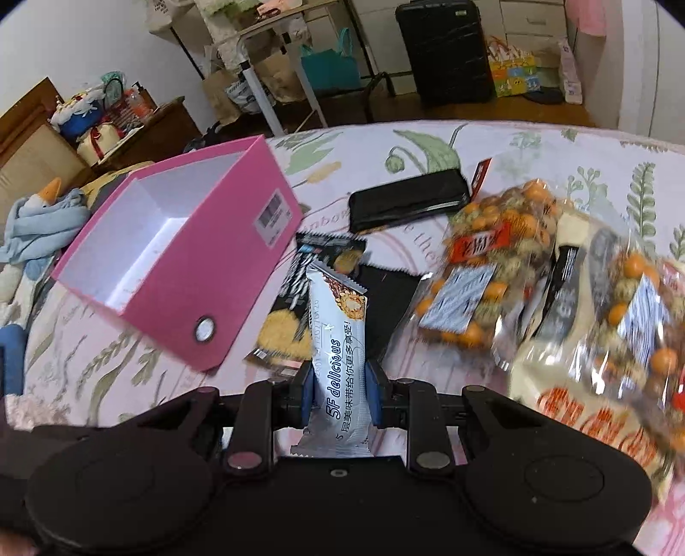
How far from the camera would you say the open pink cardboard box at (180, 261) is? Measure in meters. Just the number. 0.211
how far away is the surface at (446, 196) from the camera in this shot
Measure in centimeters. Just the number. 26.2
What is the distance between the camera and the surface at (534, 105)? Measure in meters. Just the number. 1.055
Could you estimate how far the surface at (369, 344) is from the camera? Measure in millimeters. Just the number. 214
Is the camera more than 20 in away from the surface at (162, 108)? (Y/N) Y
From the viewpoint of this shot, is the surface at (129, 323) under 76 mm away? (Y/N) N
